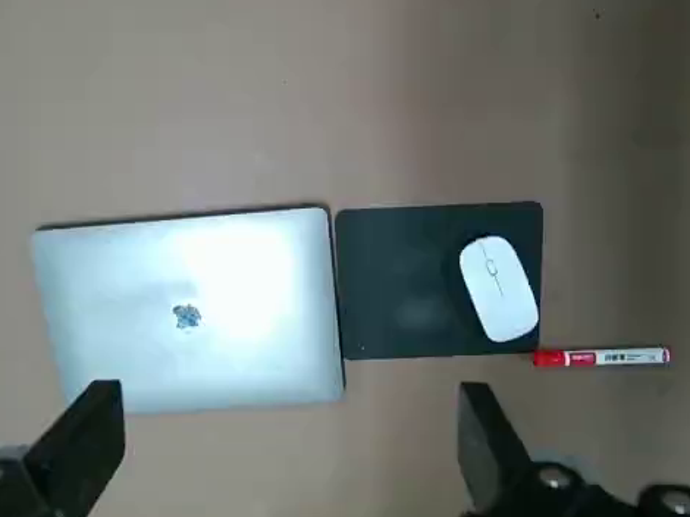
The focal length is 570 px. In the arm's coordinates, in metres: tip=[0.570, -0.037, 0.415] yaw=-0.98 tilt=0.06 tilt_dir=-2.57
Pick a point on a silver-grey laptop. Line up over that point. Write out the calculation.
Silver-grey laptop: pixel (207, 313)
Spot straight below the gripper: (324, 178)
Gap right in the image ≈ -0.121 m
Gap up in the image ≈ -0.138 m
Image right, in the arm's axes = (cos(yaw), sin(yaw)) = (cos(-0.98), sin(-0.98)) = (0.557, -0.830)
Image up, in the arm's axes = (-sin(yaw), cos(yaw)) = (0.830, 0.557)
Move = gap right × image right + gap up × image up = -0.121 × (0.557, -0.830) + (-0.138) × (0.830, 0.557) = (-0.182, 0.024) m
Goal = tip + move = (0.570, -0.037) + (-0.182, 0.024) = (0.388, -0.013) m
Distance to move = √((-0.182)² + 0.024²) = 0.184 m
Already lined up (within 0.02 m)? 0.184 ≥ 0.02, so no
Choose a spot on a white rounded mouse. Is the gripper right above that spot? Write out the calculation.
White rounded mouse: pixel (491, 266)
Spot straight below the gripper: (324, 178)
Gap right in the image ≈ 0.162 m
Gap up in the image ≈ -0.085 m
Image right, in the arm's axes = (cos(yaw), sin(yaw)) = (cos(-0.98), sin(-0.98)) = (0.557, -0.830)
Image up, in the arm's axes = (-sin(yaw), cos(yaw)) = (0.830, 0.557)
Move = gap right × image right + gap up × image up = 0.162 × (0.557, -0.830) + (-0.085) × (0.830, 0.557) = (0.020, -0.182) m
Goal = tip + move = (0.570, -0.037) + (0.020, -0.182) = (0.590, -0.219) m
Distance to move = √(0.020² + (-0.182)²) = 0.183 m
Lined up (within 0.02 m)? 0.183 ≥ 0.02, so no
